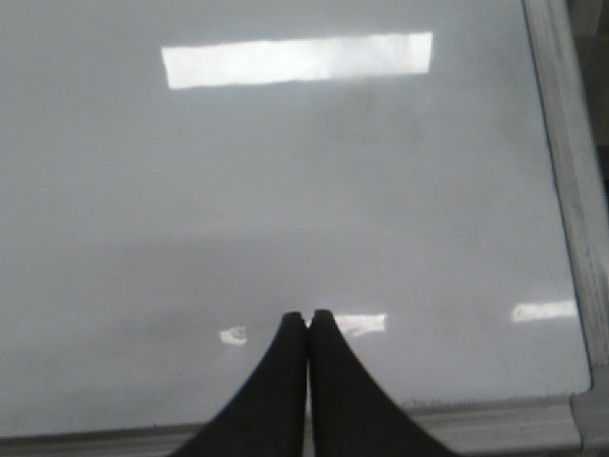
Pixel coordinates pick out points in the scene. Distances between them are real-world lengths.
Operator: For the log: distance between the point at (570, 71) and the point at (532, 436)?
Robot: 15.7 cm
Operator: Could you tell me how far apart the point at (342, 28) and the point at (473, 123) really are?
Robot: 7.3 cm
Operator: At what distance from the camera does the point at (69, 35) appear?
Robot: 20.3 cm
